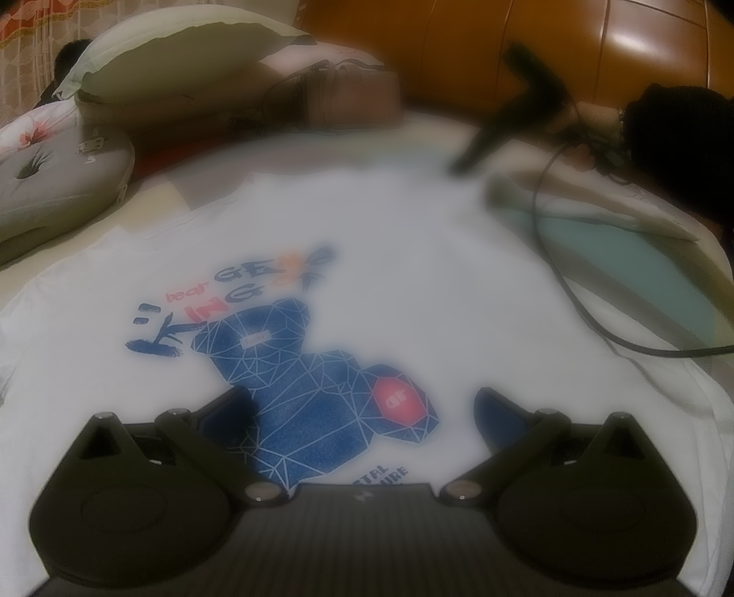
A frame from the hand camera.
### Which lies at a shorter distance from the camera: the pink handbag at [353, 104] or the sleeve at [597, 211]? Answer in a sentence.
Comparing the pink handbag at [353, 104] and the sleeve at [597, 211], the smaller distance from the camera belongs to the sleeve.

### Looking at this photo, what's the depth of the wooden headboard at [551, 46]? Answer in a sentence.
The wooden headboard at [551, 46] is at a depth of 52.3 cm.

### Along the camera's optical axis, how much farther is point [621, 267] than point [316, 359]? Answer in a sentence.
Seen from the camera, point [621, 267] lies further off than point [316, 359] by about 8.9 cm.

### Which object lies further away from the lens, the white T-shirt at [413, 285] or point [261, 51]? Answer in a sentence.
Comparing the white T-shirt at [413, 285] with point [261, 51], the object at greater depth is point [261, 51].

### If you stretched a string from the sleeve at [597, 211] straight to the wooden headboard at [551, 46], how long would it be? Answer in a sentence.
In the real scene, the sleeve at [597, 211] and the wooden headboard at [551, 46] are separated by 54.4 cm, point to point.

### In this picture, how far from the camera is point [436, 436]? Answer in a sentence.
Point [436, 436] lies at roughly 13.3 cm from the camera.

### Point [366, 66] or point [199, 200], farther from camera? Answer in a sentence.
As for point [366, 66] and point [199, 200], the farther away is point [366, 66].

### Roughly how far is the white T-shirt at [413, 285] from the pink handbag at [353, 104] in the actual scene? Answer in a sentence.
Taking depth into account, the white T-shirt at [413, 285] and the pink handbag at [353, 104] are 55.3 cm apart.

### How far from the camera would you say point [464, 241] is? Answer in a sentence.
The range from the camera to point [464, 241] is 25.3 cm.

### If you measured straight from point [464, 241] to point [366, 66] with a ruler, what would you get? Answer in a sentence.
The vector from point [464, 241] to point [366, 66] has a length of 56.4 cm.

